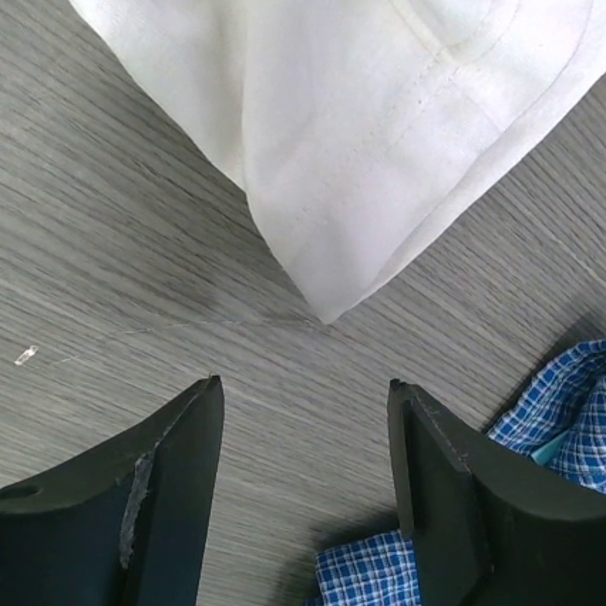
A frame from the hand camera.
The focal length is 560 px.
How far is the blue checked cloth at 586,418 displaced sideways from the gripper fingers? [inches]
Roughly 3.9 inches right for the blue checked cloth at 586,418.

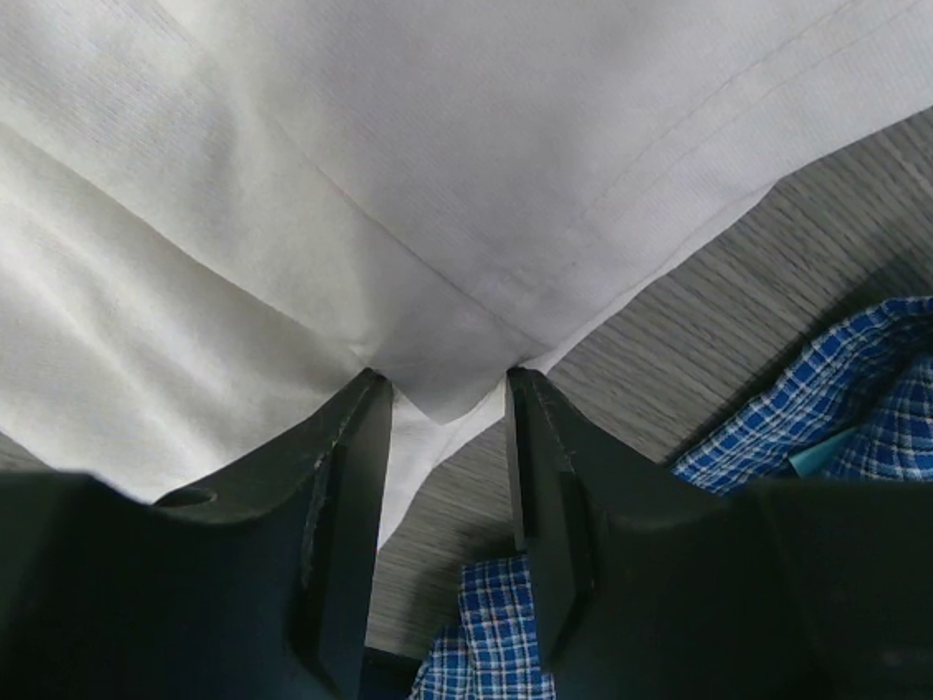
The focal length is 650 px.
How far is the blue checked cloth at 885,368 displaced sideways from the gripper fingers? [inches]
Roughly 4.3 inches right for the blue checked cloth at 885,368.

